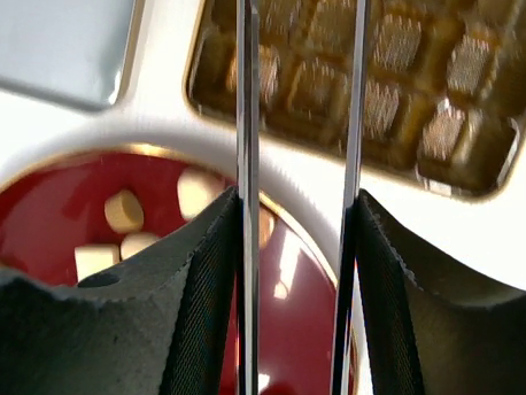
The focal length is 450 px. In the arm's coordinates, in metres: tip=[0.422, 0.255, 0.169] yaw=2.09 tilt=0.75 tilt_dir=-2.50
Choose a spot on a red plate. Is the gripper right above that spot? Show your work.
Red plate: at (46, 214)
Spot straight below the gripper: (319, 155)
Gap right in the image: about -0.200 m
Gap up in the image: about -0.056 m
Image right, in the arm's axes = (cos(yaw), sin(yaw)) = (cos(2.09), sin(2.09)) = (-0.496, 0.868)
Image up, in the arm's axes = (-sin(yaw), cos(yaw)) = (-0.868, -0.496)
Move = gap right * image right + gap up * image up = -0.200 * (-0.496, 0.868) + (-0.056) * (-0.868, -0.496) = (0.148, -0.146) m
Target = tip + move = (0.422, 0.255) + (0.148, -0.146) = (0.570, 0.109) m
Length of the move = sqrt(0.148^2 + (-0.146)^2) = 0.208 m
Lined up (within 0.02 m)? 0.208 >= 0.02, so no
